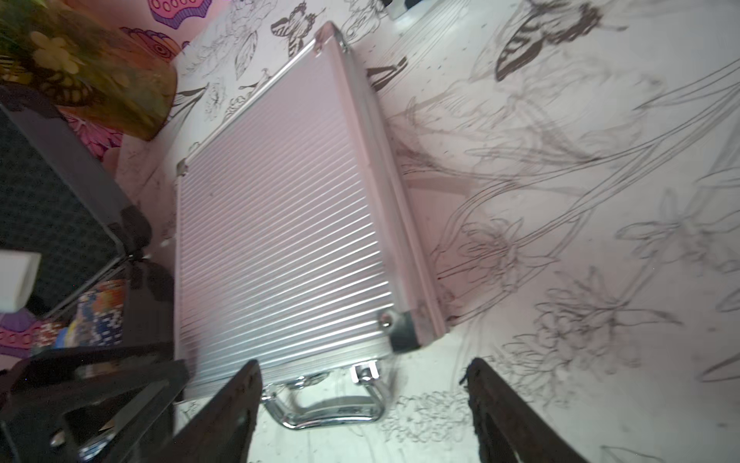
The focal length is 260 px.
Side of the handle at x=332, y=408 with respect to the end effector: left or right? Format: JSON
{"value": "left"}
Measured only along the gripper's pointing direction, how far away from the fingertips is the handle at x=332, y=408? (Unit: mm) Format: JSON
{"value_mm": 56}
